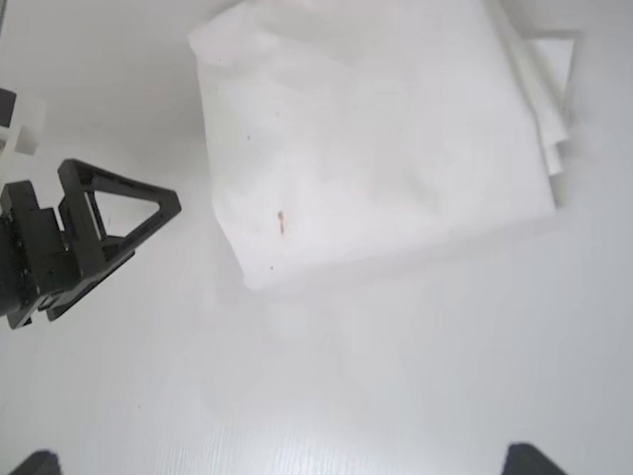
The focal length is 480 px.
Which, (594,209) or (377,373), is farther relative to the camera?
(377,373)

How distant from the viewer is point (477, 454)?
33.7 cm

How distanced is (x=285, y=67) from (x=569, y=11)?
0.719ft

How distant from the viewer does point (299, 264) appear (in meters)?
0.401

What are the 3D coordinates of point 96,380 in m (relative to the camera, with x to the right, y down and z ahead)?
(-0.227, 0.136, 0.481)

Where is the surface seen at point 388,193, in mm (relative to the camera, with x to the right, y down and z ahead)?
(54, -33, 376)

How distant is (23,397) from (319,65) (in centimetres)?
46.7

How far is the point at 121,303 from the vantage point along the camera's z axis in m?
0.478

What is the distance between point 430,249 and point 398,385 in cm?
9.5

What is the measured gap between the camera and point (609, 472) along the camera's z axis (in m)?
0.309

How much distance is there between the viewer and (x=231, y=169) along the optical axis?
437 mm

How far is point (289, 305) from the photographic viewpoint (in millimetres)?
402

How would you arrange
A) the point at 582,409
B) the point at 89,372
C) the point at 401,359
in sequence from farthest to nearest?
the point at 89,372 > the point at 401,359 > the point at 582,409

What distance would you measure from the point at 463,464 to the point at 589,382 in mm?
94

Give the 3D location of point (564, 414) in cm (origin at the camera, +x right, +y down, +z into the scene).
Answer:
(15.3, 10.2, 32.0)

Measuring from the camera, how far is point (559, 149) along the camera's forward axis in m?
0.332

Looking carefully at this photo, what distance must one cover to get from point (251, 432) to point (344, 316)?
0.402 ft

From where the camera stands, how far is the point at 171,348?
44.7 centimetres

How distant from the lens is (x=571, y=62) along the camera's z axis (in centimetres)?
33.4

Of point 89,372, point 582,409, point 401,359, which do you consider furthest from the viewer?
point 89,372

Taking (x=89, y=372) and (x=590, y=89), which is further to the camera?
(x=89, y=372)

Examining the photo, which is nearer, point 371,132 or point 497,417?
point 497,417

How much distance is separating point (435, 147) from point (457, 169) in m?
0.023
